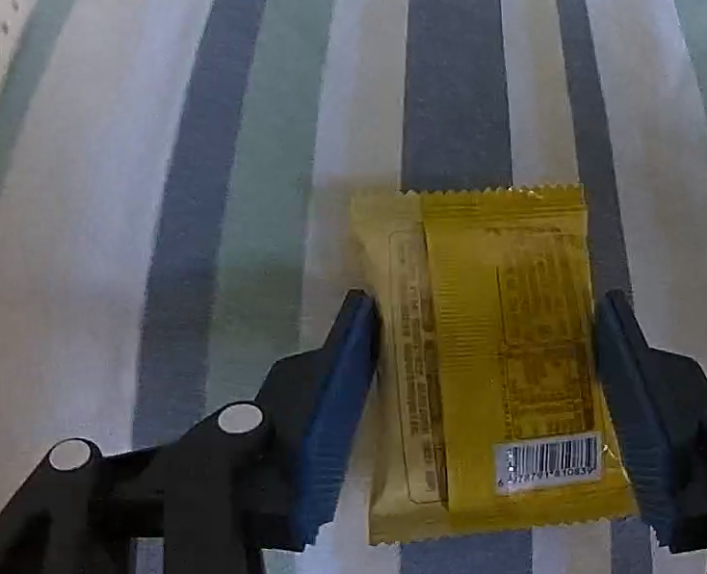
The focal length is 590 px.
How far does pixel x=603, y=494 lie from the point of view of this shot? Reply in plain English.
In camera coordinates, pixel x=603, y=494 has a depth of 0.106 m.
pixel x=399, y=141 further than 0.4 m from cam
no
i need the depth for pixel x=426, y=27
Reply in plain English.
The distance from the camera to pixel x=426, y=27 comes out to 0.164 m.
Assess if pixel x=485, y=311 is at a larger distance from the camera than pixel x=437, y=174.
no
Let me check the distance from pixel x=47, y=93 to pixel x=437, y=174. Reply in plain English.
distance from pixel x=47, y=93 to pixel x=437, y=174 is roughly 0.123 m
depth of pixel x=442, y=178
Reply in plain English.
Measured from the camera, pixel x=442, y=178 is 0.149 m away.
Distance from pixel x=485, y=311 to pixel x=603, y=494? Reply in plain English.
The vector from pixel x=603, y=494 to pixel x=485, y=311 has a length of 0.045 m.
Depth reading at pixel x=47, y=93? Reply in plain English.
In this image, the depth of pixel x=47, y=93 is roughly 0.162 m.
